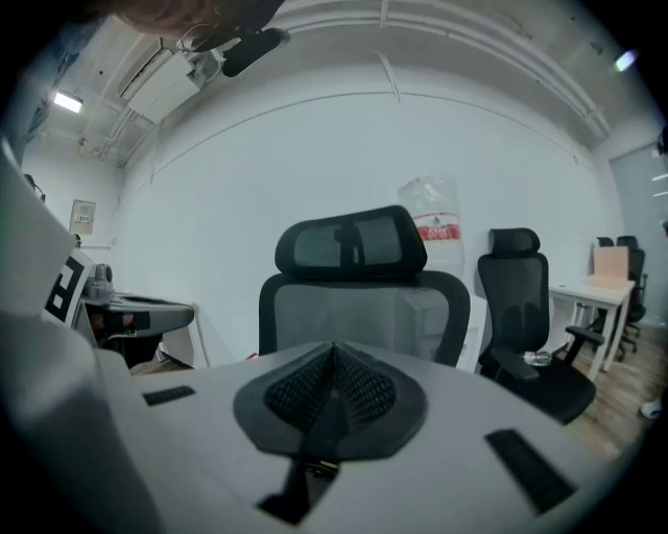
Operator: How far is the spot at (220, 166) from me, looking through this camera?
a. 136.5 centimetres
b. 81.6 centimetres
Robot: b. 81.6 centimetres
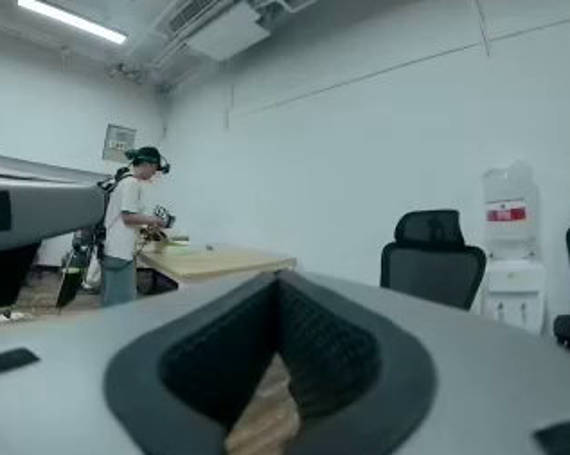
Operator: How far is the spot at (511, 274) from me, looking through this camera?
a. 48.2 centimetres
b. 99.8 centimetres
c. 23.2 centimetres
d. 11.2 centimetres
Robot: b. 99.8 centimetres
